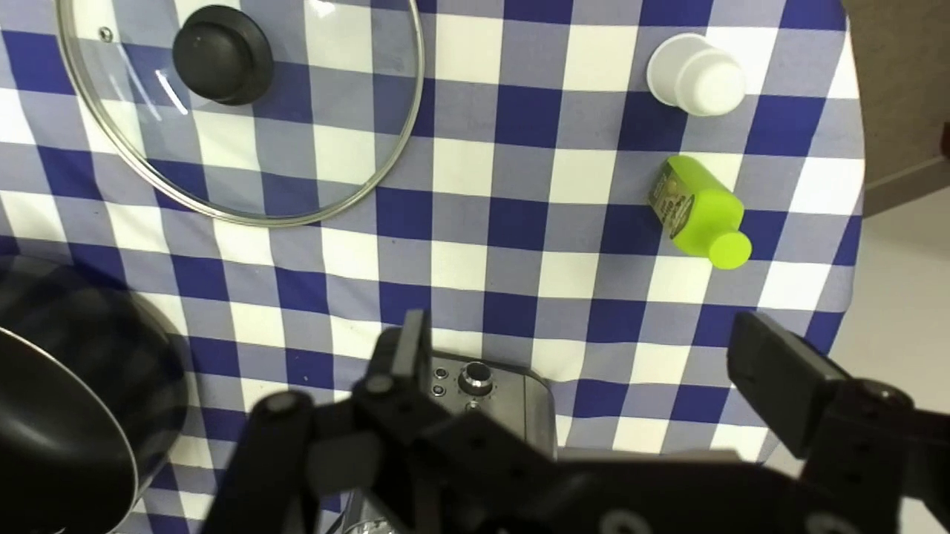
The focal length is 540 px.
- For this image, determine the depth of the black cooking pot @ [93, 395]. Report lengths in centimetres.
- 39.0 cm
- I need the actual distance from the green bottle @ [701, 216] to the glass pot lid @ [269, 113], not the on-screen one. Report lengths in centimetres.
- 30.5 cm
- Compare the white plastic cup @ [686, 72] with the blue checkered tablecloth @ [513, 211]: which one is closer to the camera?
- the white plastic cup
